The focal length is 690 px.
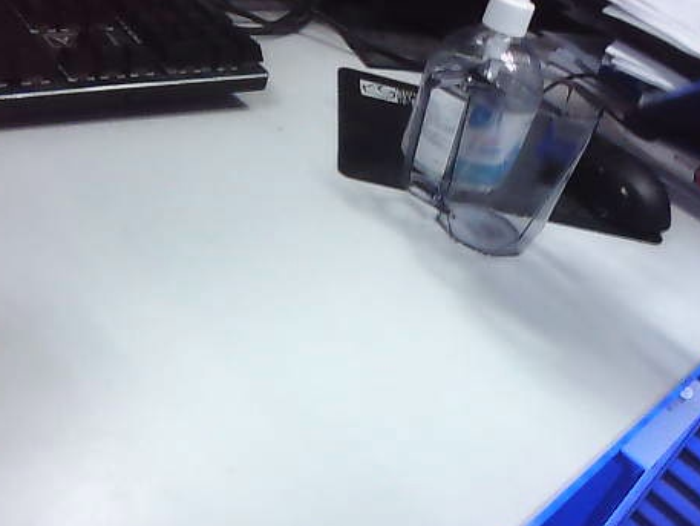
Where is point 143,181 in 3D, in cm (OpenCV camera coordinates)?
(-11.8, -4.7, 40.7)

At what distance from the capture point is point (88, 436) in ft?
0.860

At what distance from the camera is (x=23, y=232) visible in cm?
34.6

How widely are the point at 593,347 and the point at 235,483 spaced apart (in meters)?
0.224

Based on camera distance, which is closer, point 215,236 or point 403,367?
point 403,367

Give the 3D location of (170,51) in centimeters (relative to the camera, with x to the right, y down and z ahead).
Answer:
(-11.6, -13.7, 46.2)

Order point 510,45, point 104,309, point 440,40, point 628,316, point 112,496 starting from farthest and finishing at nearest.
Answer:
point 440,40
point 510,45
point 628,316
point 104,309
point 112,496

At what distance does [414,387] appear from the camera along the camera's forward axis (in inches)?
12.81

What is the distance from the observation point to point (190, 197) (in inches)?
16.05

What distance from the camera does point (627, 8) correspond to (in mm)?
592

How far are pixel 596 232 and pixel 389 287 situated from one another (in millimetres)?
204

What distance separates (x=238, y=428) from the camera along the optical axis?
0.281m

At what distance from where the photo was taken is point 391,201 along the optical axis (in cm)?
46.4

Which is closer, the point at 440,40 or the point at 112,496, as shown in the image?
the point at 112,496

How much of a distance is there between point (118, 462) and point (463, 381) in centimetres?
16.2

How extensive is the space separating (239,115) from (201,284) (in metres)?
0.198

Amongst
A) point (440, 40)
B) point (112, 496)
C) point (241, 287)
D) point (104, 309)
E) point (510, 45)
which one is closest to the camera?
point (112, 496)

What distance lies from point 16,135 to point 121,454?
0.234 m

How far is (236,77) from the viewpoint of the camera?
49.0 centimetres

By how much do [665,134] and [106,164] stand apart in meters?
0.312

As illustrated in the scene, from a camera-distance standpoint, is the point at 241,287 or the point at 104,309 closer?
the point at 104,309

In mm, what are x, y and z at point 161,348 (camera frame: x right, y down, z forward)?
(-82, 37, 306)

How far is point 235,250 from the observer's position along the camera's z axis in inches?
14.82
